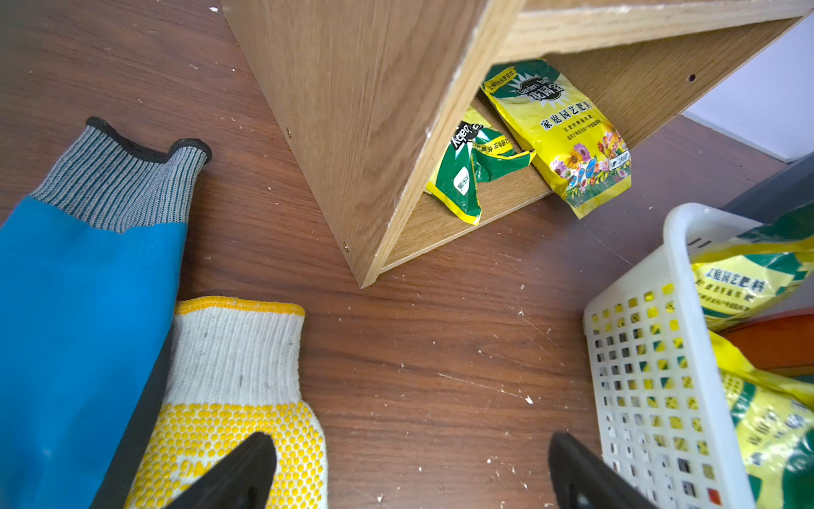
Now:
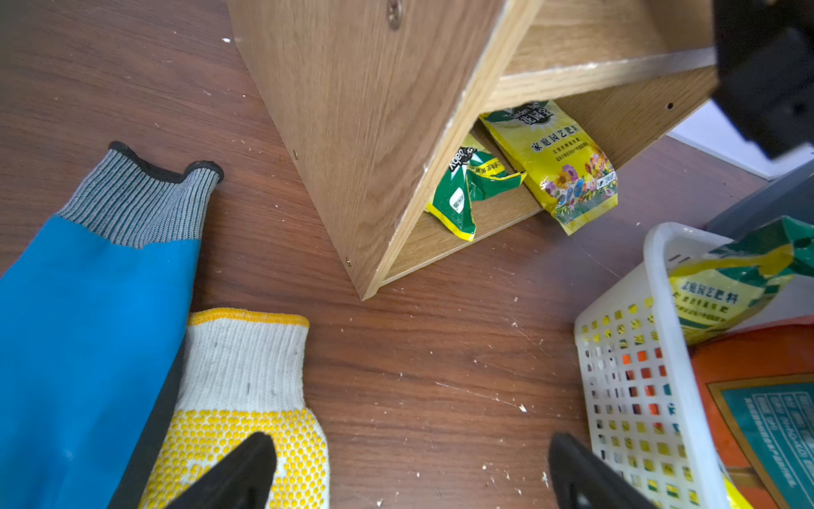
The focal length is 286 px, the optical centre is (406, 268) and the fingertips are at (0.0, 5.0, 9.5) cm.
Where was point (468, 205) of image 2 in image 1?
[473, 186]
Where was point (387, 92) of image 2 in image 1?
[383, 44]
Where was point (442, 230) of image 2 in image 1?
[445, 213]
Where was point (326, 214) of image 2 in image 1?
[321, 196]
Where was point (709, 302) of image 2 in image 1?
[733, 290]
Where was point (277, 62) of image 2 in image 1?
[265, 27]
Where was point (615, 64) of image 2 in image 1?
[650, 10]
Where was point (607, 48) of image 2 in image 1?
out of view
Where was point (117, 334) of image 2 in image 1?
[98, 324]
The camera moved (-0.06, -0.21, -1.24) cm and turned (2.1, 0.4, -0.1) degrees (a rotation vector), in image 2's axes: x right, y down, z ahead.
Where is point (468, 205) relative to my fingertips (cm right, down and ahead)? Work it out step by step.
In image 1: (473, 186)
Lens distortion: small
With the camera's turn undone = (473, 186) rotated by (-2.1, -0.4, 0.1) degrees = (470, 197)
Shift in y = 197 - 205 = -8 px, too small to triangulate
Depth ~ 22.9 cm
Right of the camera ~ 5.0 cm
Down from the camera ~ -4.7 cm
Offset = (right, down, depth) - fingertips = (5.0, -4.7, 22.9) - (0.0, 5.0, 9.5) = (5.0, -9.7, 13.4) cm
Between the fingers? no
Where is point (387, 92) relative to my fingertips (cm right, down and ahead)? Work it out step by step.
In image 1: (383, 44)
Lens distortion: small
With the camera's turn undone = (383, 44) rotated by (-2.1, -0.4, 0.1) degrees = (382, 60)
Shift in y = 60 - 92 = -32 px
Pixels from centre = 60 - 268 = -208 px
Depth = (focal length * move down - pixels from centre * move ahead) / shift = (286 * (-0.21) - (-208) * (-1.24)) / (-32) = (-60.06 - 257.92) / (-32) = -317.98 / (-32) = 9.9 cm
Right of the camera ~ -0.7 cm
Down from the camera ~ -5.8 cm
Offset = (right, down, depth) - fingertips = (-0.7, -5.8, 9.9) - (0.0, 5.0, 9.5) = (-0.7, -10.8, 0.4) cm
Between the fingers? no
